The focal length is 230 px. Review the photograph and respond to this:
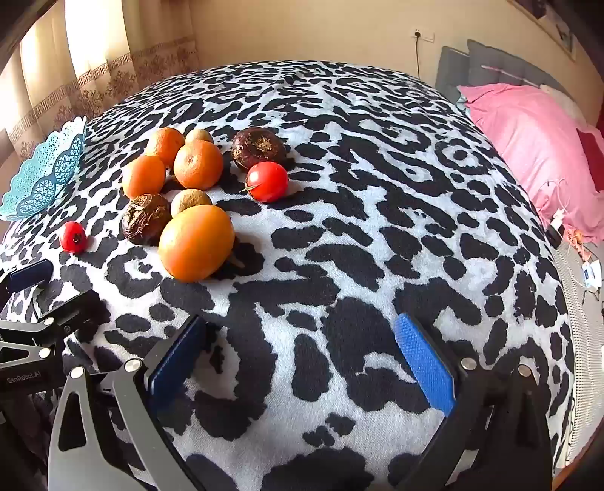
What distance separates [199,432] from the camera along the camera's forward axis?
74mm

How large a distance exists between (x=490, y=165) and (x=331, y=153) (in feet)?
0.619

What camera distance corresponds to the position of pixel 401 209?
150 millimetres

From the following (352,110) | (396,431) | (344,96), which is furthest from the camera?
(344,96)

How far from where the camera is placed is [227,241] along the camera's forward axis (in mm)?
116

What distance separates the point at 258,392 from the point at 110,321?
0.337 feet

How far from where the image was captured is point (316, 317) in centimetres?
11.2

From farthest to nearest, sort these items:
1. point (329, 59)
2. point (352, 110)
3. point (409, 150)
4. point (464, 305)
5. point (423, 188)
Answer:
point (329, 59), point (352, 110), point (409, 150), point (423, 188), point (464, 305)

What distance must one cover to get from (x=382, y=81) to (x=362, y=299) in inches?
15.74

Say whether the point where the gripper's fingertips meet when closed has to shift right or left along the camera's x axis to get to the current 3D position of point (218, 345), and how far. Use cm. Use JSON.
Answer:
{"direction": "left", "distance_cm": 4.2}

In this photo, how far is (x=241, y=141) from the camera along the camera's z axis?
0.155 metres

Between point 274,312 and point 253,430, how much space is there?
0.060 m

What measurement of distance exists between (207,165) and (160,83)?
20.14 inches

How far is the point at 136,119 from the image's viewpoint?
270mm

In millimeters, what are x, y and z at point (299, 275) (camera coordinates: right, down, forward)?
(0, 14, 125)

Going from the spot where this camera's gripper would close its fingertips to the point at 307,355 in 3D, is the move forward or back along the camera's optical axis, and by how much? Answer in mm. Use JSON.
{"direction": "back", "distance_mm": 29}

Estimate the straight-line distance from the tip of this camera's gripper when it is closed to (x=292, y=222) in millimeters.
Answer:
56

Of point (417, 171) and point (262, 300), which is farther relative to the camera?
point (417, 171)

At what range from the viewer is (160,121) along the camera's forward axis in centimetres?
24.6

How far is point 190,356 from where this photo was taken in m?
0.086

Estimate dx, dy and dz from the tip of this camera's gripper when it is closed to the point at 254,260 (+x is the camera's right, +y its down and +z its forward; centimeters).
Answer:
(-2.7, -3.0, 0.2)

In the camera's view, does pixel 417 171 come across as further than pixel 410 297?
Yes

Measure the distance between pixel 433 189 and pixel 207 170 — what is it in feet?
0.576

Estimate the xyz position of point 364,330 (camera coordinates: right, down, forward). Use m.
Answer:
(0.032, 0.040, 0.107)

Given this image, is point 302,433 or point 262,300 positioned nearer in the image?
point 302,433

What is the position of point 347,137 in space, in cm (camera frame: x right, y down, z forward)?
(4.4, -10.5, 19.9)

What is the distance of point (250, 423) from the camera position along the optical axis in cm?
7.9
